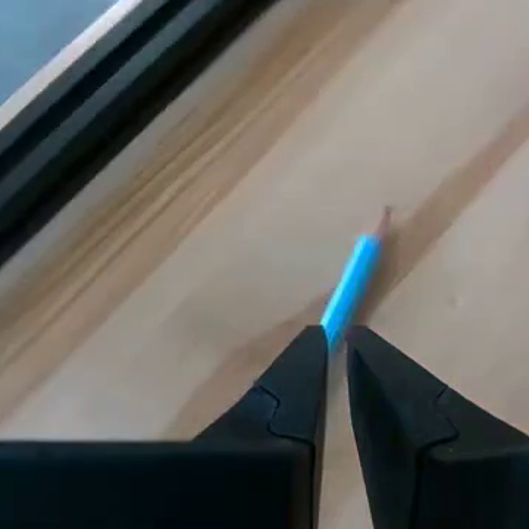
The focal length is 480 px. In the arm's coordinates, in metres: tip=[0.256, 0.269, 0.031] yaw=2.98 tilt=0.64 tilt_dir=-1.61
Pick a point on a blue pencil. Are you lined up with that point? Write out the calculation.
Blue pencil: pixel (346, 300)
Where the gripper would land if it went straight down: (343, 362)
Error right in the image ≈ 0.001 m
Error up in the image ≈ 0.017 m
Image right, in the arm's axes = (cos(yaw), sin(yaw)) = (cos(2.98), sin(2.98)) = (-0.987, 0.161)
Image up, in the arm's axes = (-sin(yaw), cos(yaw)) = (-0.161, -0.987)
Move = error right · image right + error up · image up = 0.001 · (-0.987, 0.161) + 0.017 · (-0.161, -0.987) = (-0.004, -0.017) m
Target = tip + move = (0.256, 0.269) + (-0.004, -0.017) = (0.252, 0.252) m
Length of the move = √((-0.004)² + (-0.017)²) = 0.017 m
Lined up (within 0.02 m)? 0.017 < 0.02, so yes
